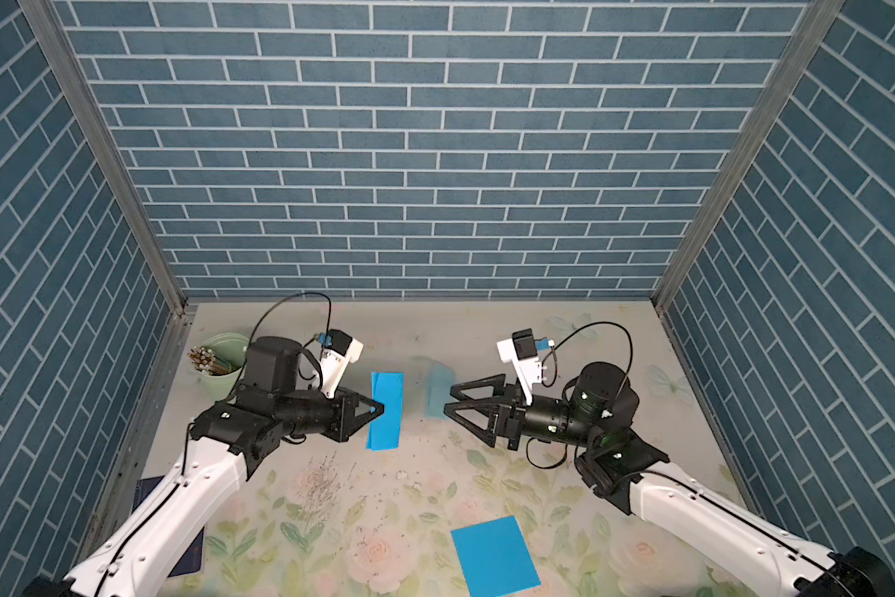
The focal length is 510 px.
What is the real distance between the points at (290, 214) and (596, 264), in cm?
70.5
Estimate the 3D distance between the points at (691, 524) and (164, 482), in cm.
53.3
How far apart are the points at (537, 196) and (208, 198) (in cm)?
68.1
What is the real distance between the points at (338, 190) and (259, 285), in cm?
34.5
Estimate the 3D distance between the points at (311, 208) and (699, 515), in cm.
87.1
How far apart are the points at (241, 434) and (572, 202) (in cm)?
83.6
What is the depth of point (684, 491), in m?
0.544
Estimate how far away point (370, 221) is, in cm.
109.3
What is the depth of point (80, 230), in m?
0.894
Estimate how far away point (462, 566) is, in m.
0.845
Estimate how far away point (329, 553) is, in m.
0.854
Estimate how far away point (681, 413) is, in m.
1.053
